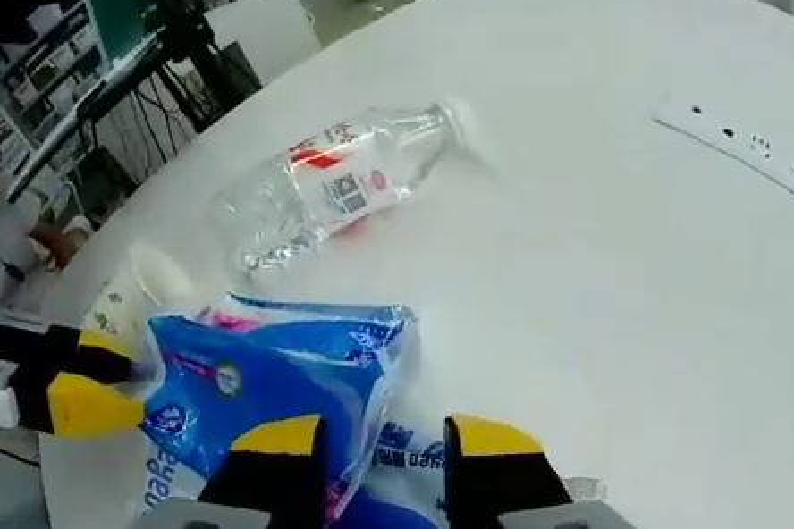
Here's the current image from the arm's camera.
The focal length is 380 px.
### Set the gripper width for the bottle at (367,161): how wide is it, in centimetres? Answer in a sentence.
The bottle at (367,161) is roughly 5.4 centimetres across.

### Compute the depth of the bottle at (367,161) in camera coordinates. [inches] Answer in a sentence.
Looking through the camera, the bottle at (367,161) is about 7.9 inches away.

